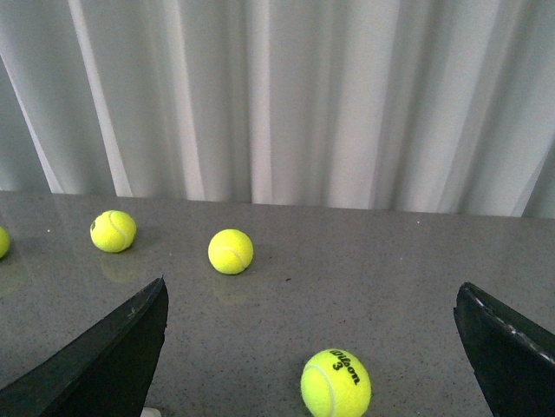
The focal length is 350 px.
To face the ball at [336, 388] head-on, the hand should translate 45 mm right and 227 mm down.
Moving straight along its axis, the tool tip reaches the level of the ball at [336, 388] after 116 mm.
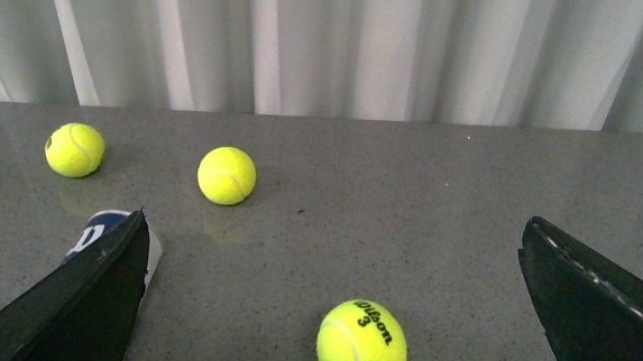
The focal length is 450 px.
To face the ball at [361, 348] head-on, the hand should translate 42 mm right and 227 mm down.
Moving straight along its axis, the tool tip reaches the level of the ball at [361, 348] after 120 mm.
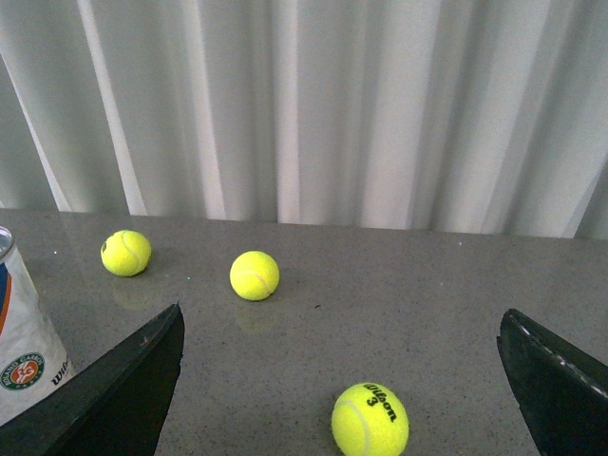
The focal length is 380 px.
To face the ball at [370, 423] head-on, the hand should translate 47 mm right and 227 mm down.
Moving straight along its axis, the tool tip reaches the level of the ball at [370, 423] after 117 mm.
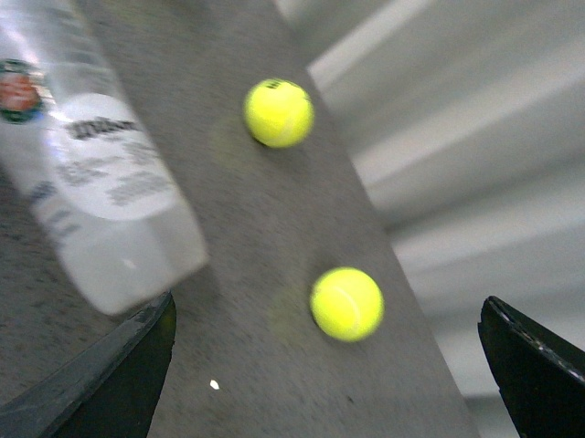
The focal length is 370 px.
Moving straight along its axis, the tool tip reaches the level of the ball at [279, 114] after 288 mm.
